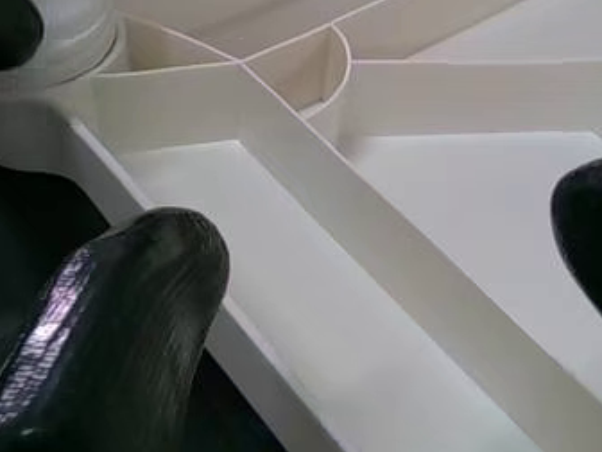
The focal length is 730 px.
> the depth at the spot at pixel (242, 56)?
roughly 22.1 centimeters
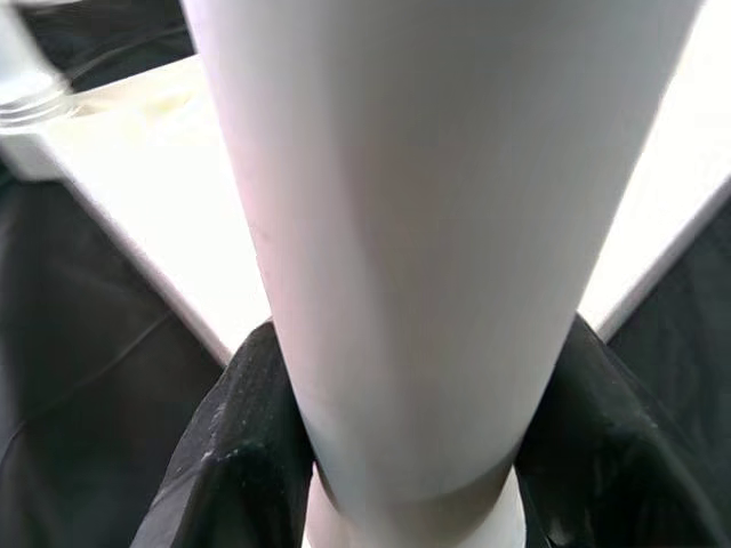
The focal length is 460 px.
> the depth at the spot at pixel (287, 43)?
roughly 4.1 centimeters
